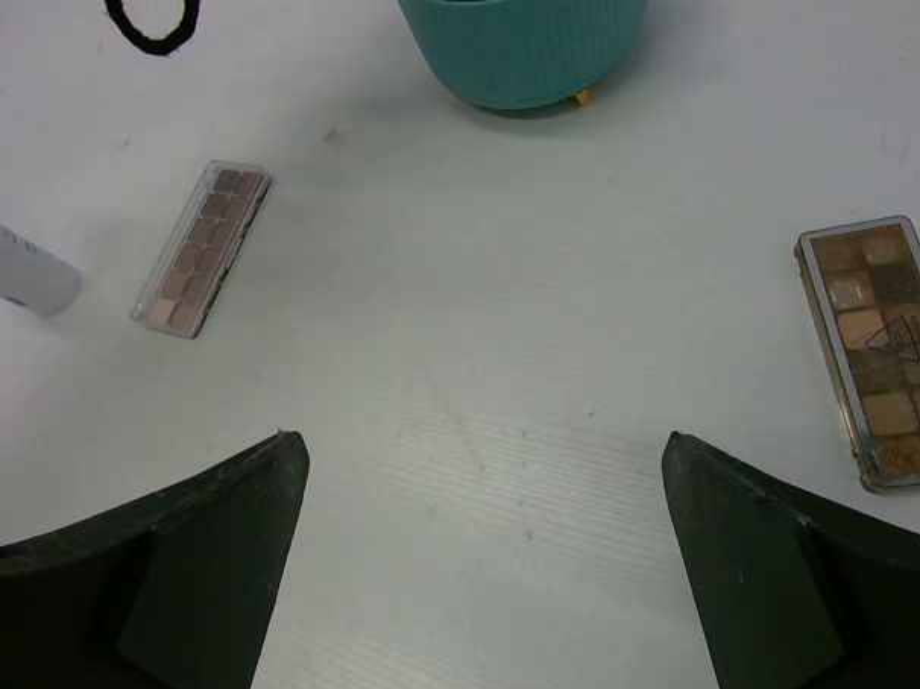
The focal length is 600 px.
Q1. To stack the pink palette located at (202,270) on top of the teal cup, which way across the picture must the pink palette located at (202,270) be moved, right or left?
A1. Right.

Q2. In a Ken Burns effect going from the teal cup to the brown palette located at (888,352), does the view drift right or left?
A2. Right.

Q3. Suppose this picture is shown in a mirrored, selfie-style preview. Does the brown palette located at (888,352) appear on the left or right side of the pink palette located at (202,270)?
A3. Left.

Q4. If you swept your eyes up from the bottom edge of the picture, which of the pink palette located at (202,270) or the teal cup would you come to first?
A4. The pink palette.

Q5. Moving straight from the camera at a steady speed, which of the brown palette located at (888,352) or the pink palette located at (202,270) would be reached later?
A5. The pink palette.

